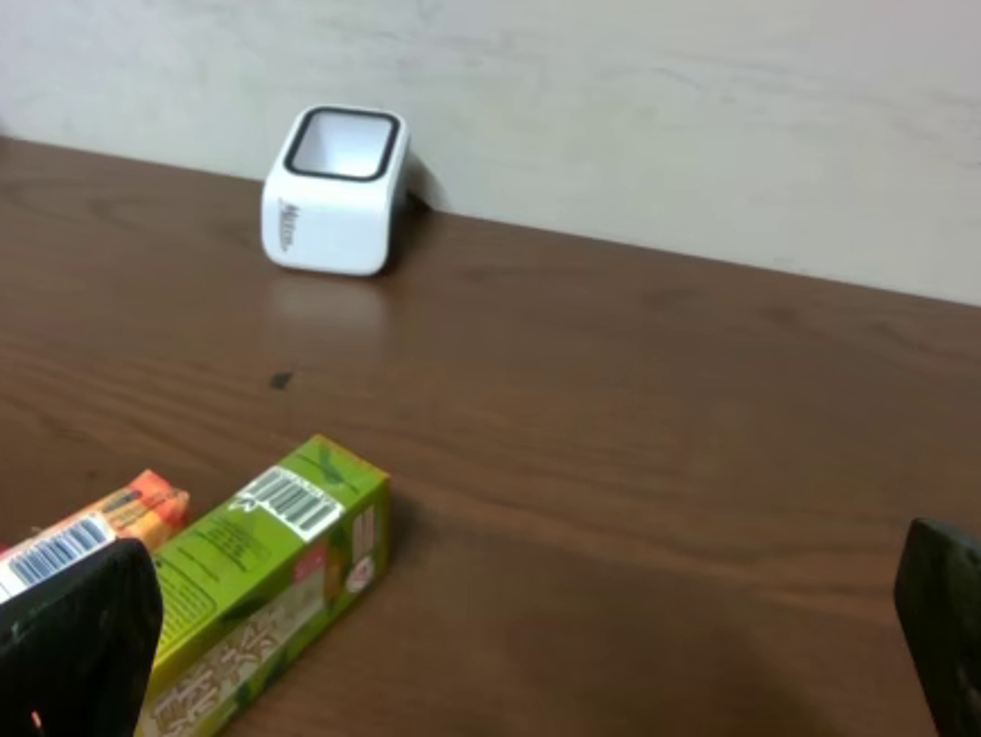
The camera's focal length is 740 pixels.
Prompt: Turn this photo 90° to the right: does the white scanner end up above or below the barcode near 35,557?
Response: Below

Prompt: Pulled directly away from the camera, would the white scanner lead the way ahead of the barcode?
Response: Yes

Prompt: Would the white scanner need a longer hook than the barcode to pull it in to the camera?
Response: Yes

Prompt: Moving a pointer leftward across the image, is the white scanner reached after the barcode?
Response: No

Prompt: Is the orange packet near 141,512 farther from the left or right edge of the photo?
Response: Right

